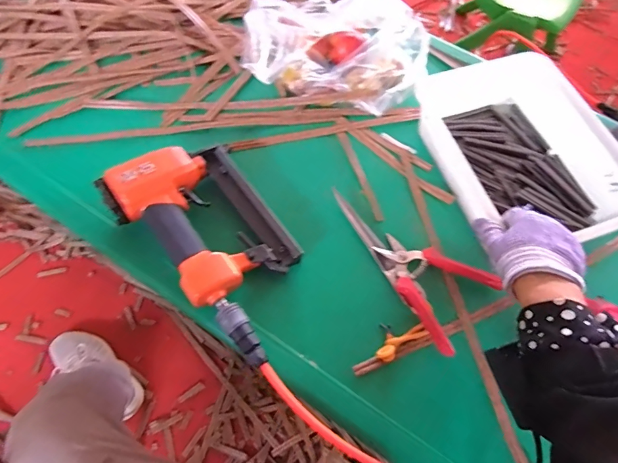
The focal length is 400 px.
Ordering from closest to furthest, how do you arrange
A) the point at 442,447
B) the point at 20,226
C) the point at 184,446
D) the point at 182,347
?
the point at 442,447 < the point at 184,446 < the point at 182,347 < the point at 20,226

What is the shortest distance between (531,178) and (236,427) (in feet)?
2.34

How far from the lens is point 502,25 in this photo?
1050 millimetres

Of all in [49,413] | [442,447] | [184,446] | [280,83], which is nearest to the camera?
[442,447]

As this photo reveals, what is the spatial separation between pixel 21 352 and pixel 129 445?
0.59m

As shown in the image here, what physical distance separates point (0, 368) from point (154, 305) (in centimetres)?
33.3

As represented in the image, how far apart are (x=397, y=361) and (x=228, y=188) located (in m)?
0.29

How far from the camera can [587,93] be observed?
4.035 ft

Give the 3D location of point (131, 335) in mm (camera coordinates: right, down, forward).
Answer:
(-389, 228, 889)

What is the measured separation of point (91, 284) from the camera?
936 millimetres

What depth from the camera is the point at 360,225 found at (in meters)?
0.50

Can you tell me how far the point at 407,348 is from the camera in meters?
0.45

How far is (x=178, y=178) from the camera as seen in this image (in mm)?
474

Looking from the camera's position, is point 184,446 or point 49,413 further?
point 184,446

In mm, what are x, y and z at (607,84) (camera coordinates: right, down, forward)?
(986, -485, 1288)

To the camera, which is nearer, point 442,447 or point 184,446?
point 442,447

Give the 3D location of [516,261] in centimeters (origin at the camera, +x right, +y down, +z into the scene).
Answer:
(18.9, 2.8, 35.7)

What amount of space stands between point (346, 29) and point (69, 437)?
62.2cm

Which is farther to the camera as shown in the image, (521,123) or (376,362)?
(521,123)

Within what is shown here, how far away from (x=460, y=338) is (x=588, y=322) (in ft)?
0.52

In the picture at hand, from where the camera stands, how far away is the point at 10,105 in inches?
22.28

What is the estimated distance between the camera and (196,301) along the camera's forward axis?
0.42 metres

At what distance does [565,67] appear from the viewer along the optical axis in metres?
1.32
